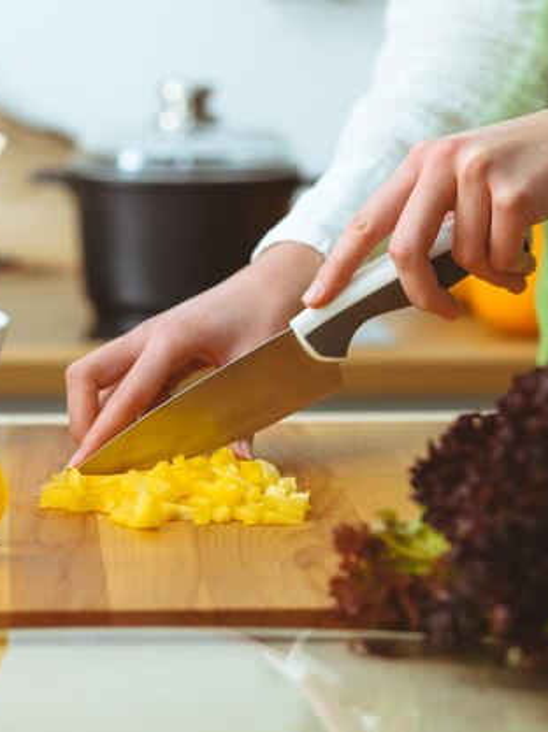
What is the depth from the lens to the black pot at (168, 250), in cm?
179.3
